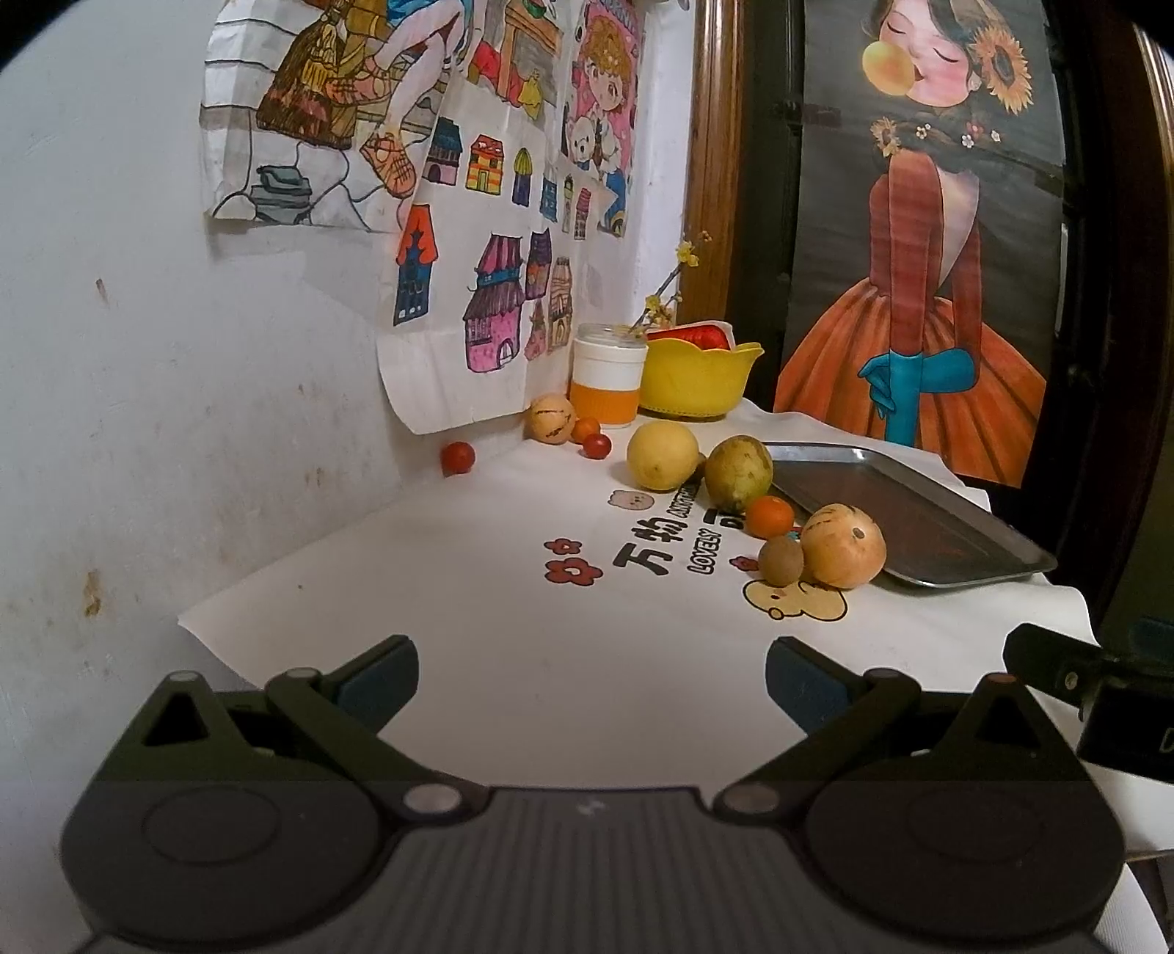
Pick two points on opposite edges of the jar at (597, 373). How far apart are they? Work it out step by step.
Physical size ≈ 7.7 cm
Endpoints: (572, 369), (640, 380)
Apparent size = sqrt((640 - 572)^2 + (380 - 369)^2) = 69 px
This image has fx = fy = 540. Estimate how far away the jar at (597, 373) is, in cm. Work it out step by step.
Distance = focal length * physical size / apparent size = 540 * 7.7 / 69 = 60.3 cm
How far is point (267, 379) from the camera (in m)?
0.233
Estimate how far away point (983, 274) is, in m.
0.802
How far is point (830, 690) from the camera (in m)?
0.101
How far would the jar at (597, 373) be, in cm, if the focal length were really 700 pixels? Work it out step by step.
Distance = focal length * physical size / apparent size = 700 * 7.7 / 69 = 78.1 cm
